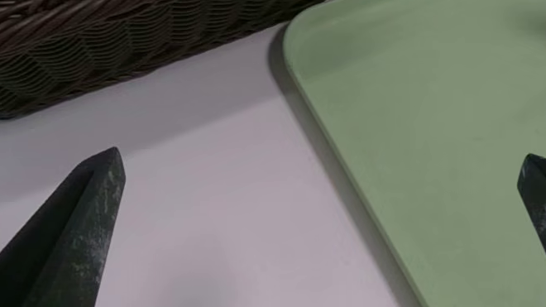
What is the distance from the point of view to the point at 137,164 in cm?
29.5

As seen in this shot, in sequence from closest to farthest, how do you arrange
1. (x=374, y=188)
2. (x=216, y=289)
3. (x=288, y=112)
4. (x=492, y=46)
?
(x=216, y=289)
(x=374, y=188)
(x=288, y=112)
(x=492, y=46)

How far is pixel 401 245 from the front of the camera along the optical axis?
27.2 cm

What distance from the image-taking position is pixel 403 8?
350 millimetres

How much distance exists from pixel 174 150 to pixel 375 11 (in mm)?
158

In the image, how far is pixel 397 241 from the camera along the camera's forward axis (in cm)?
27.3

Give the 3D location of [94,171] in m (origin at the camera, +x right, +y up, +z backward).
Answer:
(-0.036, -0.004, -0.109)

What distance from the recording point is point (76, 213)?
95 mm

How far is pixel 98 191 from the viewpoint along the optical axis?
0.104 metres

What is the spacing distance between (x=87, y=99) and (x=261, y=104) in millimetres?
101

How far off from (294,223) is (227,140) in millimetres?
62

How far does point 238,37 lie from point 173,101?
0.194 ft

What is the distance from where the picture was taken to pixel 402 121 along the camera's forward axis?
309mm

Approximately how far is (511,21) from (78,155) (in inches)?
11.05

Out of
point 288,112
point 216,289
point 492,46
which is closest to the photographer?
point 216,289

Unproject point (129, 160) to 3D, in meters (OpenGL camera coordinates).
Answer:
(-0.079, -0.004, -0.296)

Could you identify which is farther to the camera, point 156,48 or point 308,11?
point 308,11

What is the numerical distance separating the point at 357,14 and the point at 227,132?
0.388 ft

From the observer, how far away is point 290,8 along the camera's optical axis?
1.082 feet

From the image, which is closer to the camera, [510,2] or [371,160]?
[371,160]

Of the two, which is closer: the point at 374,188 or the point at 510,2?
the point at 374,188

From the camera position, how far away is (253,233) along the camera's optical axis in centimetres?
27.6

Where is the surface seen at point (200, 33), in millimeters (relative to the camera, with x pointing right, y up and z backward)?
(-42, 69, -312)
